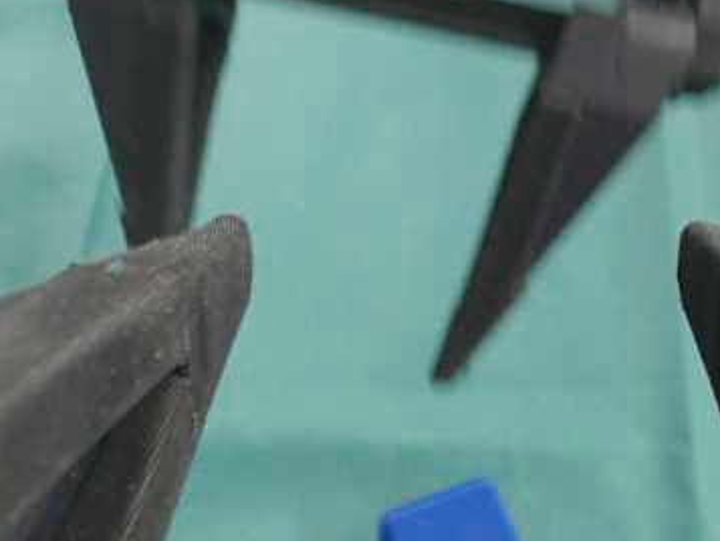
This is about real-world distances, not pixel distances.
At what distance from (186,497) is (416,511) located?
0.097 m

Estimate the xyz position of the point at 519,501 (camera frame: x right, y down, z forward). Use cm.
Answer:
(5.6, 8.1, 45.4)

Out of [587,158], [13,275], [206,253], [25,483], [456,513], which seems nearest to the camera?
[25,483]

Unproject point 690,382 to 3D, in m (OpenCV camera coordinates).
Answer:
(0.124, 0.042, 0.478)

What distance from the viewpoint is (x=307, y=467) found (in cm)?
46.5

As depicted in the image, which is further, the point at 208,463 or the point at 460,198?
the point at 460,198

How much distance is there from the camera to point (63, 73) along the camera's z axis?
0.577m

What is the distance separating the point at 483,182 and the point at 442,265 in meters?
0.046

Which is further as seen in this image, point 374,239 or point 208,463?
point 374,239

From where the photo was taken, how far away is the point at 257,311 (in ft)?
1.650

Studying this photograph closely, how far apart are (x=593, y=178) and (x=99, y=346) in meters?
0.138

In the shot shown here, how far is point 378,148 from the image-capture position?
1.800 ft

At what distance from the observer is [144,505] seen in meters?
0.135

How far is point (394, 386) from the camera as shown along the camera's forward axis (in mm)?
482

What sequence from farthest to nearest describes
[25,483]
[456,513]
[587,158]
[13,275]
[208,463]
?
[13,275]
[208,463]
[456,513]
[587,158]
[25,483]

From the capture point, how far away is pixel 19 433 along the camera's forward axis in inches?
3.88

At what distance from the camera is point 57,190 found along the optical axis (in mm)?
539

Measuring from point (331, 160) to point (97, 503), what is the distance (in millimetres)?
417

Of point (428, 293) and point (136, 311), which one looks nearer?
point (136, 311)

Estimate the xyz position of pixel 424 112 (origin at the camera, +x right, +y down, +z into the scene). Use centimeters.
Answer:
(2.8, -6.9, 55.9)

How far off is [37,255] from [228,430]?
0.371 feet

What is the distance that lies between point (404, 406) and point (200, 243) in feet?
1.099

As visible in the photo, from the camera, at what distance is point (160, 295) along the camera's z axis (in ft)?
0.428
